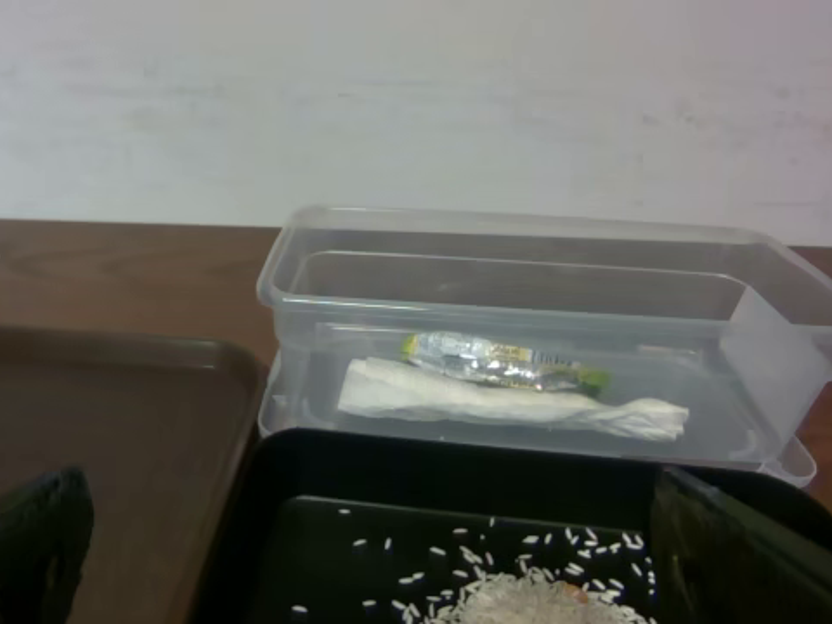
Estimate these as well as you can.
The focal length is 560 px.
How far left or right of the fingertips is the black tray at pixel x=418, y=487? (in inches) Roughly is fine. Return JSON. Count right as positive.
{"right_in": 1}
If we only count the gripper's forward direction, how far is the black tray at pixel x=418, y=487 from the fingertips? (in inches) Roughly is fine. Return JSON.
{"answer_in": 6}
